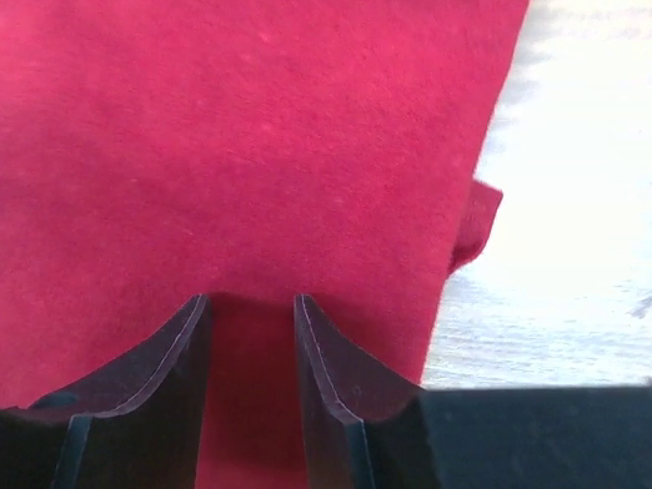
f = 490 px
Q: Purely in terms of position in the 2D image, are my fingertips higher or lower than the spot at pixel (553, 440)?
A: higher
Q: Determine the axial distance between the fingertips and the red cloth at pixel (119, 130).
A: about 0.049 meters
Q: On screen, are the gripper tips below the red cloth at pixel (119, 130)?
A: yes
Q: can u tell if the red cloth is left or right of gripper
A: left
